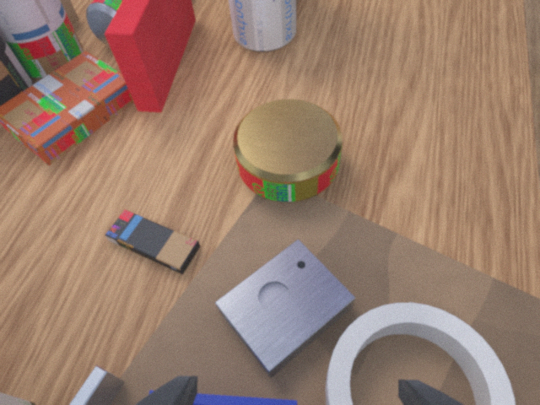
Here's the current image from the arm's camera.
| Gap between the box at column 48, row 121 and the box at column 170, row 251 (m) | 0.095 |
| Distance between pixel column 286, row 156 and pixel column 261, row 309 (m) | 0.113 |
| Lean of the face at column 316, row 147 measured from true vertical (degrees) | 90 |
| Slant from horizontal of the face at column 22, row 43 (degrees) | 90 |
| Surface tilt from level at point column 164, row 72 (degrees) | 90 |
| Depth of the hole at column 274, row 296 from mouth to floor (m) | 0.003 |
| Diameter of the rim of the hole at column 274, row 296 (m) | 0.021 |
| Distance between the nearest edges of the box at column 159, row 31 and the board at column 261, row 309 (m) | 0.190 |
